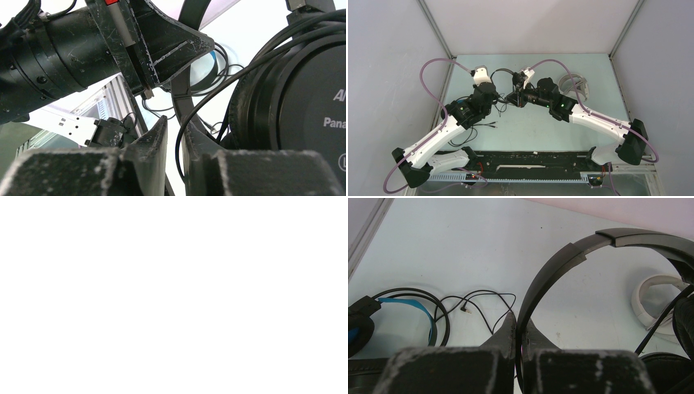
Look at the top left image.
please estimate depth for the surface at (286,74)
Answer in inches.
Somewhere near 3.3 in.
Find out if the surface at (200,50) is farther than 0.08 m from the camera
Yes.
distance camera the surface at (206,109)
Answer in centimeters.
It's about 47.2 cm away.
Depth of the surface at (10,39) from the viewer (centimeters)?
I'd estimate 11.4 cm.
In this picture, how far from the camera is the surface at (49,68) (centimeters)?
Around 11.9 cm.
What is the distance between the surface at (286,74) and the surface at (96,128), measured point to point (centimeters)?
Best guess: 39.3 cm.
